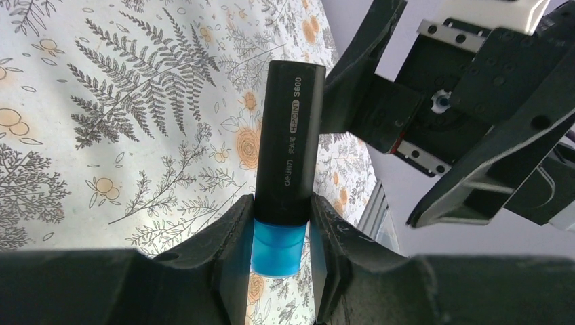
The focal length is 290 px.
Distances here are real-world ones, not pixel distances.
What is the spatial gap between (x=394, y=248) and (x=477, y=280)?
0.729 meters

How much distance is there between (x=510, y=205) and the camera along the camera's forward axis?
24.5 cm

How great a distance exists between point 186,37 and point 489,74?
242 millimetres

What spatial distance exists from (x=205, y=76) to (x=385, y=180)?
0.538 m

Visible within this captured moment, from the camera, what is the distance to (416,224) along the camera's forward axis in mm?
131

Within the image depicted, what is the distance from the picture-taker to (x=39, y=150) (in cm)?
16.3

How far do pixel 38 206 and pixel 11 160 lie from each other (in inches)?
1.09

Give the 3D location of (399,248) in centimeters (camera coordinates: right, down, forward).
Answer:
(28.3, 21.2, 74.6)

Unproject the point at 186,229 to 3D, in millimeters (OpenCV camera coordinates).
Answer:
(-83, 52, 235)

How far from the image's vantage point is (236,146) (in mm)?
299

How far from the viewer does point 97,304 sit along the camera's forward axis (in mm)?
33

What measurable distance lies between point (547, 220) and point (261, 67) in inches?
12.85

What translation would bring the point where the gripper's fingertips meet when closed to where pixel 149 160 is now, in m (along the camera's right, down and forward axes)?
(-0.102, -0.022, 0.068)

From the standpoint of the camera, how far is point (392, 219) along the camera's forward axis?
2.395 ft

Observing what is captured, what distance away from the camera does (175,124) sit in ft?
0.792

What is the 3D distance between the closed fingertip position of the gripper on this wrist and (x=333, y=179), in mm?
344

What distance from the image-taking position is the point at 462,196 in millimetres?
156

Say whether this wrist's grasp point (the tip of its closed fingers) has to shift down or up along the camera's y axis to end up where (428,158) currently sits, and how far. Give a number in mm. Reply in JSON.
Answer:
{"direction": "up", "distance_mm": 24}

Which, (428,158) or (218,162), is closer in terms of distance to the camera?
(428,158)

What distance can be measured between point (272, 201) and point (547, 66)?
16.1 centimetres

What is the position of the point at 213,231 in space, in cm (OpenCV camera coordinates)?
(-2.5, 2.1, 9.4)

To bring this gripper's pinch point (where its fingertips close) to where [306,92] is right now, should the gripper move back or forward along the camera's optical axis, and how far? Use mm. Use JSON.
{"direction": "back", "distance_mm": 28}

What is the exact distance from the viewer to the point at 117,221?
7.56 inches

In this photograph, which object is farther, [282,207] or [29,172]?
[29,172]

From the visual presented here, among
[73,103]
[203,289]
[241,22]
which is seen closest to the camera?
[203,289]

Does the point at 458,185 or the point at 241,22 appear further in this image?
the point at 241,22

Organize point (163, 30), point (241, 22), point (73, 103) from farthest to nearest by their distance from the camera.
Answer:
1. point (241, 22)
2. point (163, 30)
3. point (73, 103)
